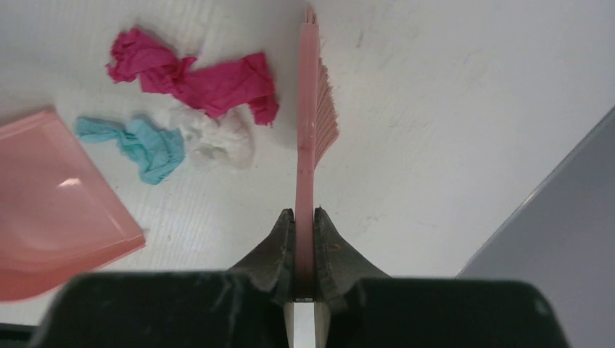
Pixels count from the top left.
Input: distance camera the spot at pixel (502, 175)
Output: 35.4 cm.
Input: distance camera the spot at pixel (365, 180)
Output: 32.3 cm.
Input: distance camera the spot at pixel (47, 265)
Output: 30.8 cm.
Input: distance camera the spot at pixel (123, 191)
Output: 28.1 cm.
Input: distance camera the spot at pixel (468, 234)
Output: 39.8 cm.
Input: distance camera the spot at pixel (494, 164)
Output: 34.3 cm.
